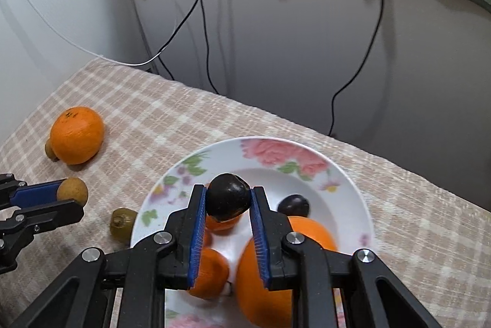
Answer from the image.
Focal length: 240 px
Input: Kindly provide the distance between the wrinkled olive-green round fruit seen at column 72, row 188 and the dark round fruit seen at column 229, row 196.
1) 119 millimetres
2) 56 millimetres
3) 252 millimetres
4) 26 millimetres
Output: 1
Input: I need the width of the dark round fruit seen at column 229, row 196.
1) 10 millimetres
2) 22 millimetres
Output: 2
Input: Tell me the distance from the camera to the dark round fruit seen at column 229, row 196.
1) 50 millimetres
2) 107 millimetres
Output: 2
